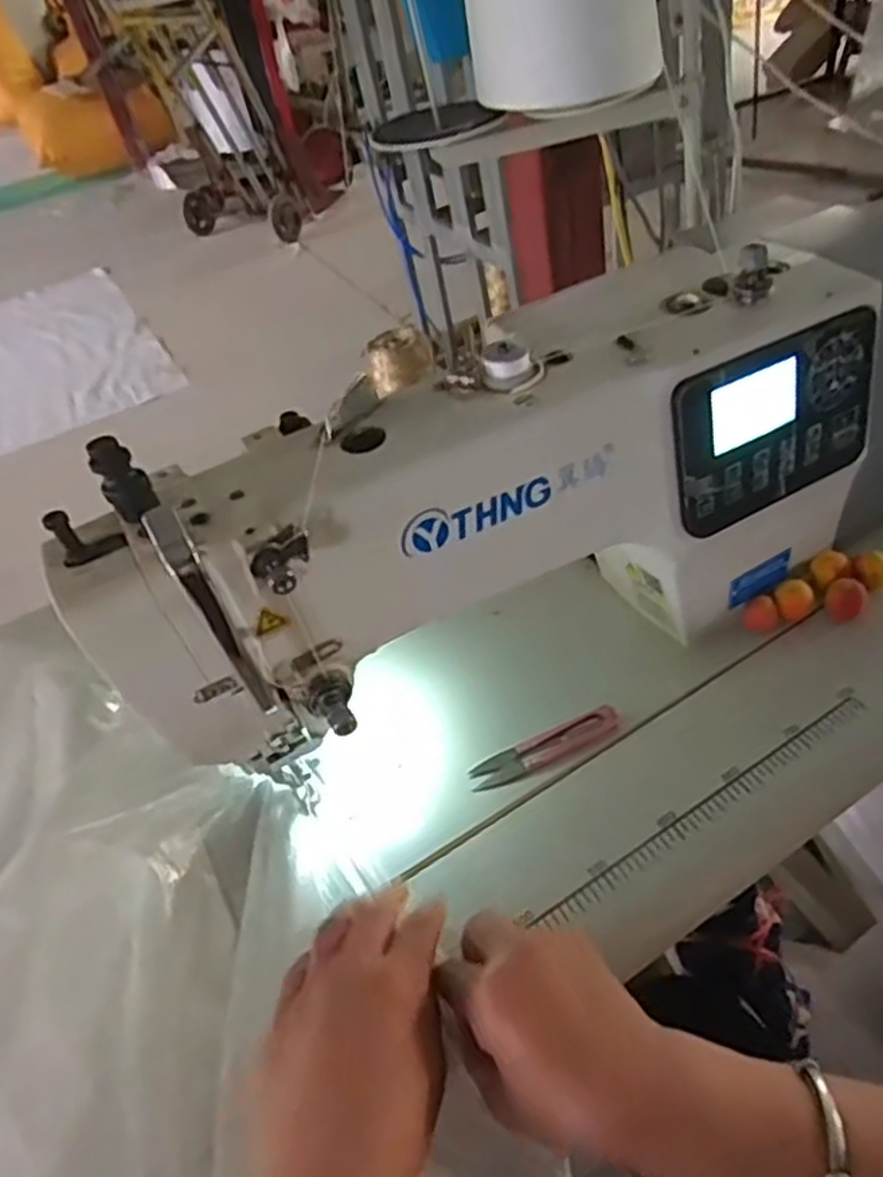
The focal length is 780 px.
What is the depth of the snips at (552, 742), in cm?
50.5
